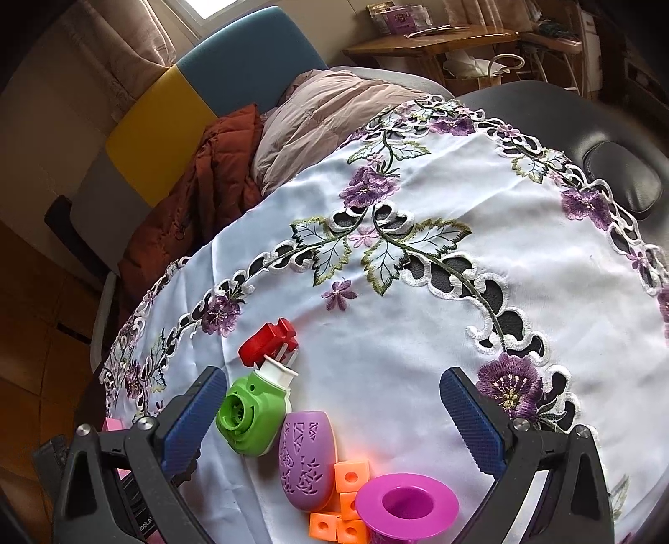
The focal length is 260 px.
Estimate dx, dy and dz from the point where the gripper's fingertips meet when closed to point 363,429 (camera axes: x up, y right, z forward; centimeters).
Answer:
(-5.5, 1.9, 2.5)

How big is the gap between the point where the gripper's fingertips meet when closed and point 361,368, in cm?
5.3

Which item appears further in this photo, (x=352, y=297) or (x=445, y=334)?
(x=352, y=297)

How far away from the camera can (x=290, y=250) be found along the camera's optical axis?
25.9cm

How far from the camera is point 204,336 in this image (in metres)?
0.261

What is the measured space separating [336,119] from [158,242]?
53.1 centimetres

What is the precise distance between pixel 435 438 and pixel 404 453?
2.2cm

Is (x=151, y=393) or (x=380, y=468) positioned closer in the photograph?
(x=380, y=468)

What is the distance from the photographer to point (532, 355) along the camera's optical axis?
12.3 centimetres

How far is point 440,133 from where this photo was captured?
245 millimetres

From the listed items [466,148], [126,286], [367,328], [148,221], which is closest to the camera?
[367,328]

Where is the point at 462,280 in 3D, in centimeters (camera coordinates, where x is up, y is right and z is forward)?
(0.9, 9.3, 16.9)

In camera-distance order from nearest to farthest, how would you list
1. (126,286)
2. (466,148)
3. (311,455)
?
(311,455), (466,148), (126,286)

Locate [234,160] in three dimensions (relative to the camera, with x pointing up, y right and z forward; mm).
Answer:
(282, -210, 468)

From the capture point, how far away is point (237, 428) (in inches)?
5.95

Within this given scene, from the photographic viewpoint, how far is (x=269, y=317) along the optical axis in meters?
0.232

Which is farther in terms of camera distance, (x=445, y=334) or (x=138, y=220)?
(x=138, y=220)

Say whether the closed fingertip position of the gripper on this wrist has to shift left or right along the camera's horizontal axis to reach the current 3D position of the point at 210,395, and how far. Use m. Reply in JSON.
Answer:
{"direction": "left", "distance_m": 0.051}

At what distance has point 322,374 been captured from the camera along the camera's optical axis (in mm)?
186

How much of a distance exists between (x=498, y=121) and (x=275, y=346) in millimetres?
354

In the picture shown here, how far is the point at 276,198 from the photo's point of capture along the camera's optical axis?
1.041ft

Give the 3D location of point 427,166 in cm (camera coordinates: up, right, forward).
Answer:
(13.0, 9.7, 22.9)

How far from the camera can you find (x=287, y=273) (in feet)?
0.807

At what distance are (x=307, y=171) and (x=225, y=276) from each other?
171mm

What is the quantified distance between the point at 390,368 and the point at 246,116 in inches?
24.97

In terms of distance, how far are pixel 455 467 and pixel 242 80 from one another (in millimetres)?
907

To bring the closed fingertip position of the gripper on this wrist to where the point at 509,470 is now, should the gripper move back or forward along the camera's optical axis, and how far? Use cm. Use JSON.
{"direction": "back", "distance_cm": 8.6}
